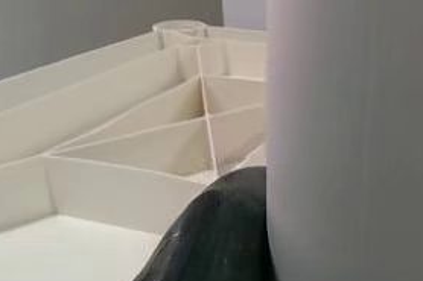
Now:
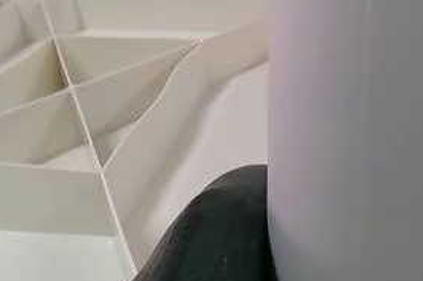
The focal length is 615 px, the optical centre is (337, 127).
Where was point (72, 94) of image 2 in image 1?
[206, 122]
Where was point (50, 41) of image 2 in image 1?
[198, 78]
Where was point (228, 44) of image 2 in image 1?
hidden
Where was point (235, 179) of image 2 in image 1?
on the gripper
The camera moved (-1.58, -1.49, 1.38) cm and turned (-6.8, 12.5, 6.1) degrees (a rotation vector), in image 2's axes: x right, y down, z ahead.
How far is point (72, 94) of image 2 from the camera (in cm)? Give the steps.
In image 1: (206, 122)
Lens distortion: small
With the camera's turn undone = (206, 122) rotated by (6.8, -12.5, -6.1) degrees = (51, 68)
Shift in y = 68 - 94 = -26 px
Pixels from centre = 68 - 127 = -59 px
Depth = (focal length · move down - pixels from centre · move ahead) / shift = (615 · (-1.49) - (-59) · 1.38) / (-26) = (-916.35 - (-81.42)) / (-26) = -834.93 / (-26) = 32.1 cm
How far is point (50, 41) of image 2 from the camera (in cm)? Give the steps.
In image 1: (198, 78)
Lens distortion: small
With the camera's turn undone = (198, 78) rotated by (6.8, -12.5, -6.1) degrees = (34, 21)
Shift in y = 21 - 41 = -20 px
Pixels from centre = 21 - 127 = -106 px
Depth = (focal length · move down - pixels from centre · move ahead) / shift = (615 · (-1.49) - (-106) · 1.38) / (-20) = (-916.35 - (-146.28)) / (-20) = -770.07 / (-20) = 38.5 cm
